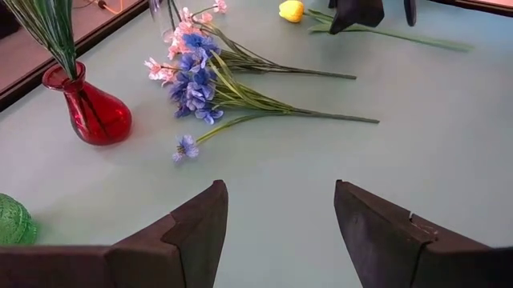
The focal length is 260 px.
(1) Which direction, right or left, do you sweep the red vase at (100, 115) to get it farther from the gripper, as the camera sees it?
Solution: Left.
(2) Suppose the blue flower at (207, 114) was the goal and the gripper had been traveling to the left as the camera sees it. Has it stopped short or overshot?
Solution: Stopped short.
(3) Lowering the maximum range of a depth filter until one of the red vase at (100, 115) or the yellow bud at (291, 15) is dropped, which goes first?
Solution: The yellow bud.
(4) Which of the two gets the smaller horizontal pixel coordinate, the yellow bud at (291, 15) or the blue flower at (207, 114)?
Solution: The blue flower.
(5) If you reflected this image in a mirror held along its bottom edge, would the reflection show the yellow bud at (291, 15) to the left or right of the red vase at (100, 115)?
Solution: Right.
